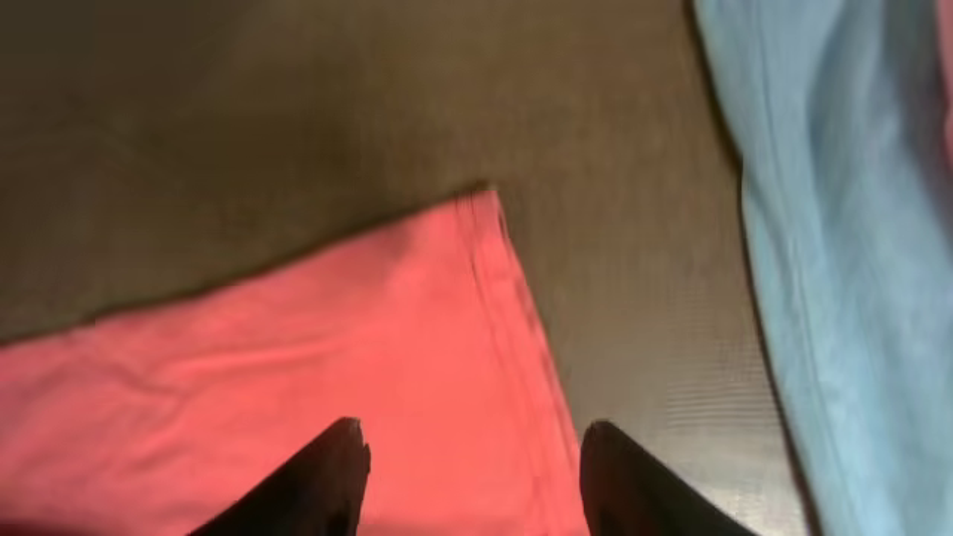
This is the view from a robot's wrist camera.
How far away is the grey-blue garment @ column 825, row 64 from the hand's fingertips? -> Looks like 0.187 meters.
How far away is the pink garment @ column 164, row 402 from the hand's fingertips? -> Looks like 0.169 meters.
